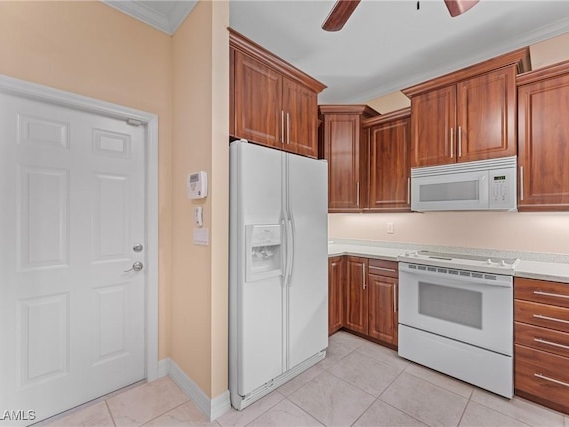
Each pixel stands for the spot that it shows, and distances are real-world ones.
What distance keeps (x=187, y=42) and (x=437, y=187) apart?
2.45 m

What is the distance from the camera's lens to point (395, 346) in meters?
2.60

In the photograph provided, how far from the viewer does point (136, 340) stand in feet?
6.97

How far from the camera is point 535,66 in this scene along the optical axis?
2.43 metres

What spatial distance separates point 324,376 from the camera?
222cm

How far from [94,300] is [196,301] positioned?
0.73 meters

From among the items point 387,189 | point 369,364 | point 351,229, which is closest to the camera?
point 369,364

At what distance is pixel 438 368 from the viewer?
223cm

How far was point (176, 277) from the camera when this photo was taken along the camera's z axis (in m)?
2.19

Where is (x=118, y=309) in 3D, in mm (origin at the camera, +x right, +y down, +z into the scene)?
(-1252, 725, 2041)

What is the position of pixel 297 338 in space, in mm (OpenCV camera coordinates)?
(108, 1024, 2204)

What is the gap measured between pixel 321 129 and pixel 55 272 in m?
2.78

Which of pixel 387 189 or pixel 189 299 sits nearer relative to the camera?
pixel 189 299

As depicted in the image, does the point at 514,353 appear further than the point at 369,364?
No

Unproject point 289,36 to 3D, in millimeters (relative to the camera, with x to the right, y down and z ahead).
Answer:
(47, -1608, 2449)

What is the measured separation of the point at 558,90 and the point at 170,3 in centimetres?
297

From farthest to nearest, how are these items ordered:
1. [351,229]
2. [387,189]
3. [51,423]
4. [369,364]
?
[351,229] > [387,189] > [369,364] > [51,423]

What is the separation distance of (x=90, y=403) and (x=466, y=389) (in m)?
2.75

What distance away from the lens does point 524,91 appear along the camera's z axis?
212 centimetres

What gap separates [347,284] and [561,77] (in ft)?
7.97

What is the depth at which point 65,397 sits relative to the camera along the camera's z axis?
5.98 feet

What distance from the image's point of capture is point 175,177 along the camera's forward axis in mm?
2191
